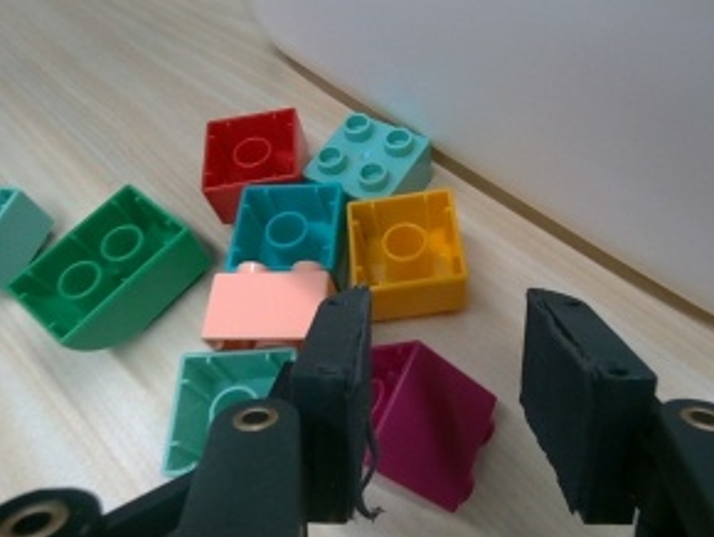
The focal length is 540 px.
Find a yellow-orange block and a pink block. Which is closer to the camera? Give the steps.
Yellow-orange block: at (405, 240), depth ≈ 15.9 cm
Pink block: at (264, 301), depth ≈ 13.8 cm
Comparison: 13.8 < 15.9
Answer: pink block
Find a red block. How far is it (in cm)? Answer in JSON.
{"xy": [257, 153], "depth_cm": 18.3}
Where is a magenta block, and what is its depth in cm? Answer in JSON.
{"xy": [434, 407], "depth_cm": 11.0}
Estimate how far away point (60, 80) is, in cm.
23.9
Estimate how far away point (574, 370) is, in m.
0.078
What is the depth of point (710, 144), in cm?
10.6
